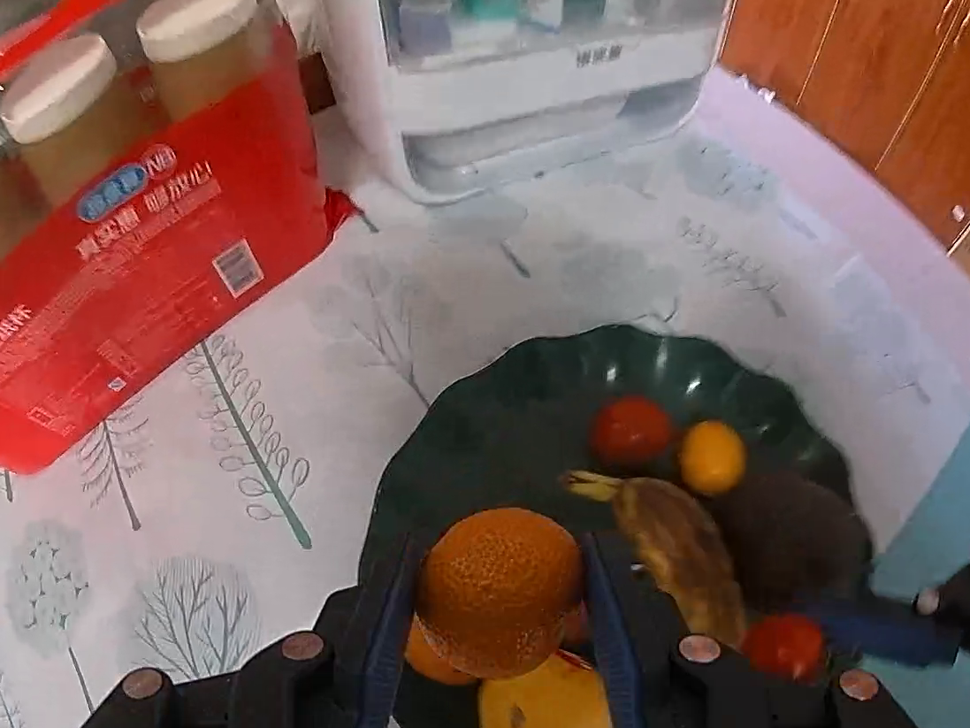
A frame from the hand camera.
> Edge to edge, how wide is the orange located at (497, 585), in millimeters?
Best guess: 31 mm.
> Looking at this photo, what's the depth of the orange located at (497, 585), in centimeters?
Around 10.2 cm.
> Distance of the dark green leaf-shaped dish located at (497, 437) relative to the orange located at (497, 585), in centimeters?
About 15.4 cm apart.
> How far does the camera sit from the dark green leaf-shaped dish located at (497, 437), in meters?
About 0.254 m.
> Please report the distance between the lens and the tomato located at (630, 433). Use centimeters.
I'd estimate 24.1 cm.
